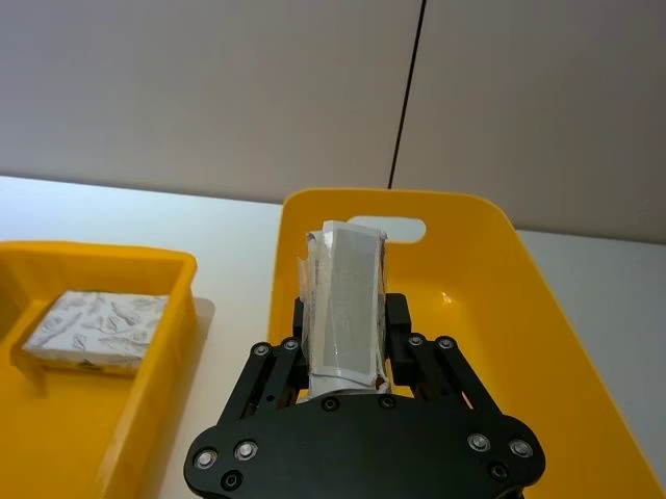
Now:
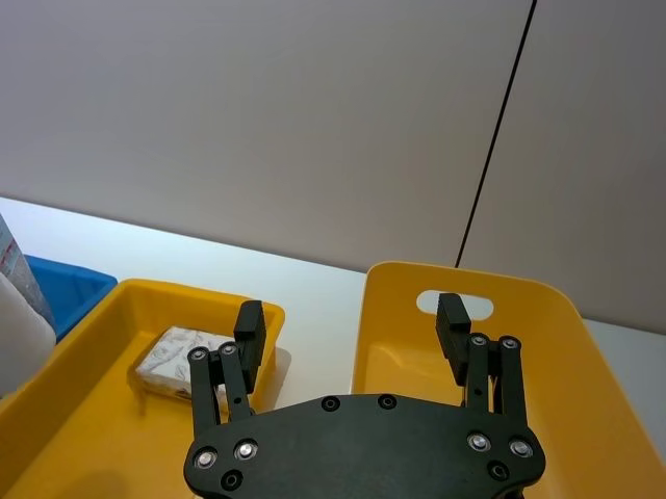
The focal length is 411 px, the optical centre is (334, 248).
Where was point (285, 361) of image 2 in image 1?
[208, 311]
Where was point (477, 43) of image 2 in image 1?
out of view
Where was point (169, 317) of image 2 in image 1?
[61, 281]
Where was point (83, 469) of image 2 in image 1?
out of view
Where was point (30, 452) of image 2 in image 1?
out of view
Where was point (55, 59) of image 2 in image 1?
out of view
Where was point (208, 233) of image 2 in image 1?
[110, 178]
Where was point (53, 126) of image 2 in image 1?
out of view
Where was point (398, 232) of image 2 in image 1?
[322, 156]
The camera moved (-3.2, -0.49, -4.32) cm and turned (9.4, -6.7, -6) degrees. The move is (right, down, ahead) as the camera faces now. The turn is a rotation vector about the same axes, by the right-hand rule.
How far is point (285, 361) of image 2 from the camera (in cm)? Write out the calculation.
Match in image 1: (208, 311)
Lens distortion: small
With the camera's turn undone = (208, 311) rotated by (-9.4, 6.7, 6) degrees = (246, 368)
Shift in x = 246 - 285 = -39 px
Pixels from centre = 246 - 334 = -88 px
Depth = (focal length * move right - pixels from centre * move ahead) / shift = (411 * (-3.2) - (-88) * (-4.32)) / (-39) = (-1315.2 - 380.16) / (-39) = -1695.36 / (-39) = 43.5 cm
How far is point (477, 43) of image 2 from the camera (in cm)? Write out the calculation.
Match in image 1: out of view, so can't triangulate
Estimated depth ~ 37.5 cm
